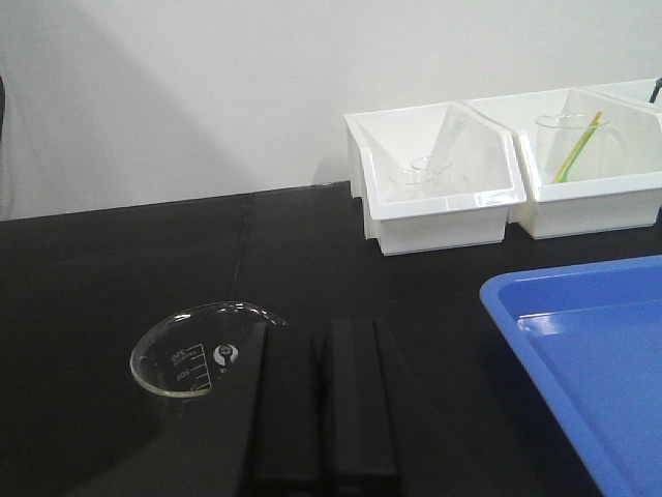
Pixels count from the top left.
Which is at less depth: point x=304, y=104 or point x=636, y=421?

Should be point x=636, y=421.

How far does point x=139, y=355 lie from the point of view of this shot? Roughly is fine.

I'd say 27 centimetres.

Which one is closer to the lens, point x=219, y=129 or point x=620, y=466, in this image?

Should be point x=620, y=466.

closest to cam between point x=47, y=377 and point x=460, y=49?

Should be point x=47, y=377.

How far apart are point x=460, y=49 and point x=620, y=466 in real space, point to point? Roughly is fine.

It's about 58 centimetres.

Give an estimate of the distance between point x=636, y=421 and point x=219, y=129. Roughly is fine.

Just about 61 centimetres.

